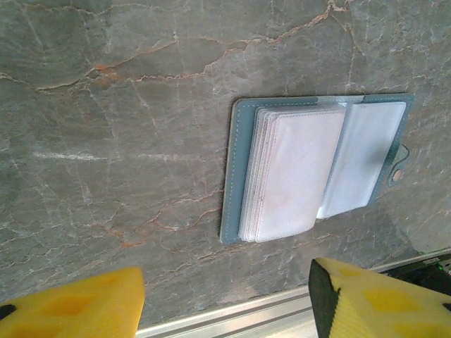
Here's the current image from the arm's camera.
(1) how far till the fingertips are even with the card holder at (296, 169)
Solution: 92 mm from the fingertips.
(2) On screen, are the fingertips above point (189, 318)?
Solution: Yes.
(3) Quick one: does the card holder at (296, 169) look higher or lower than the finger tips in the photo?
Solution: The card holder at (296, 169) is higher in the photo.
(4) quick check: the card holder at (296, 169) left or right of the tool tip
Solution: Hmm, right.
